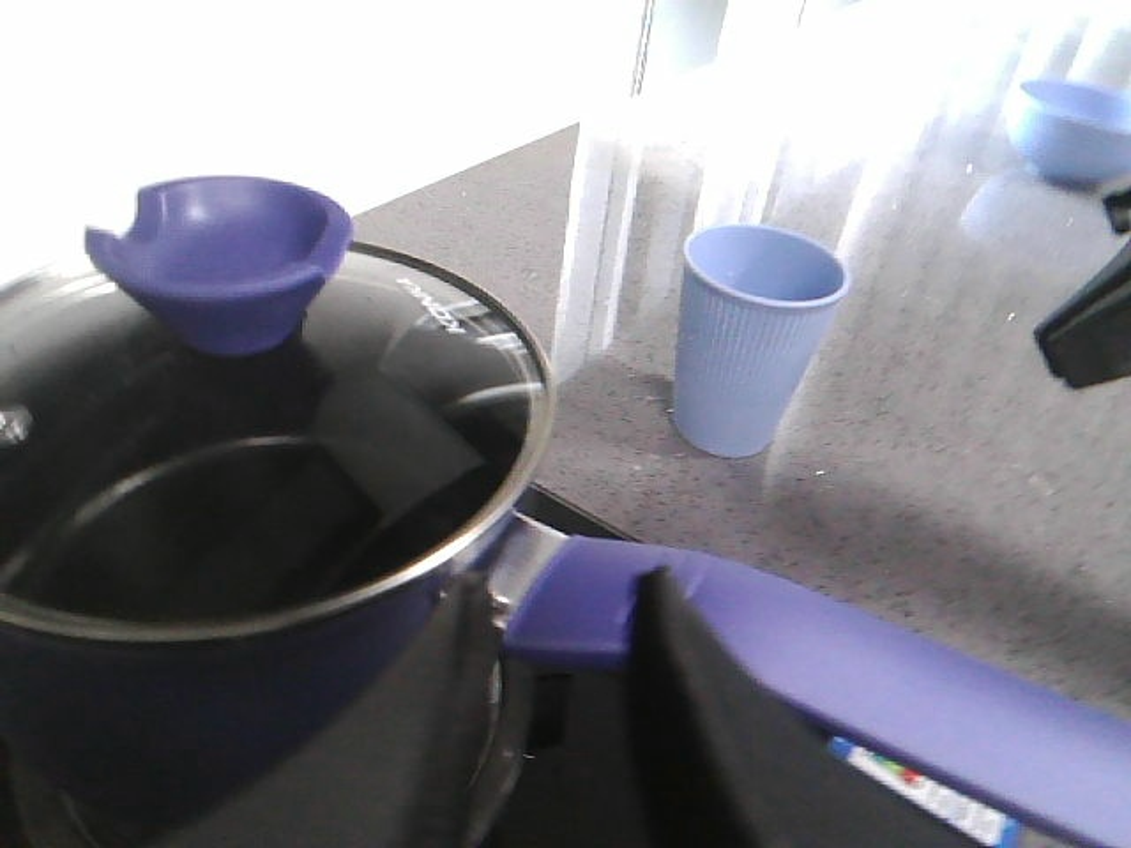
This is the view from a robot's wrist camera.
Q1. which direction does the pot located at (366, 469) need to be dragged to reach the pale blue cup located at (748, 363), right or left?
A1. Right

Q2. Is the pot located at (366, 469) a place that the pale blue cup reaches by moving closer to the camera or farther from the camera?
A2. Closer

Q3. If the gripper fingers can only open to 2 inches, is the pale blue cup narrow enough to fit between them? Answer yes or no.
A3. No

